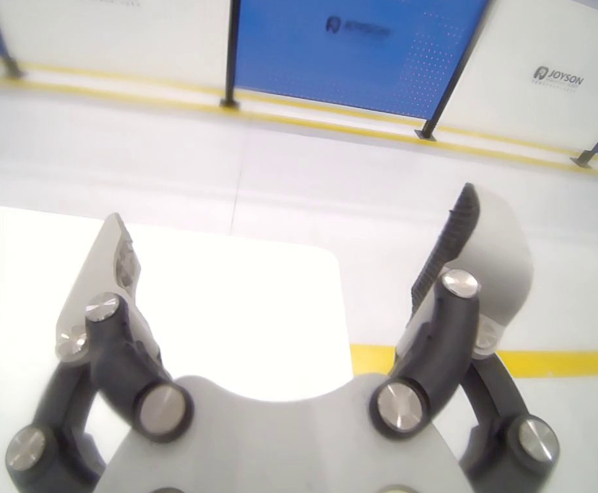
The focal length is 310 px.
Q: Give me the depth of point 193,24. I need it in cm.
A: Roughly 165.0 centimetres.
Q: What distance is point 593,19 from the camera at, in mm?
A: Approximately 1672 millimetres.
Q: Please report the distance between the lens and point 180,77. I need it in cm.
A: The camera is 189.3 centimetres from point 180,77.
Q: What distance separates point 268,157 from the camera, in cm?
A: 166.2 centimetres, roughly.
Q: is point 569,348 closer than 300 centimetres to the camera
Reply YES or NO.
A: YES.
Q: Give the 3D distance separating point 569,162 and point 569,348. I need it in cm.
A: My estimate is 184.7 centimetres.
